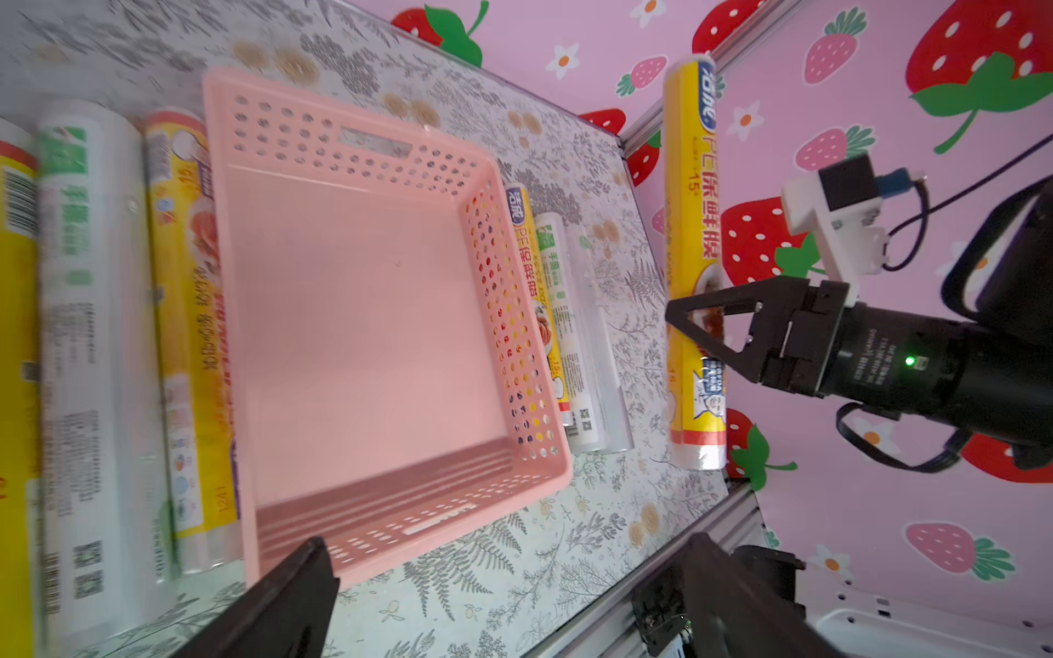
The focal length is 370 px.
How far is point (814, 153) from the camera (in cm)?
59.7
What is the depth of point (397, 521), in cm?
30.5
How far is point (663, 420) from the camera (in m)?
0.586
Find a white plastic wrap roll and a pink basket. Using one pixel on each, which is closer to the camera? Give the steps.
White plastic wrap roll: pixel (107, 517), depth ≈ 19.7 cm
Pink basket: pixel (400, 430), depth ≈ 34.6 cm
Depths: 19.7 < 34.6
Closer: white plastic wrap roll
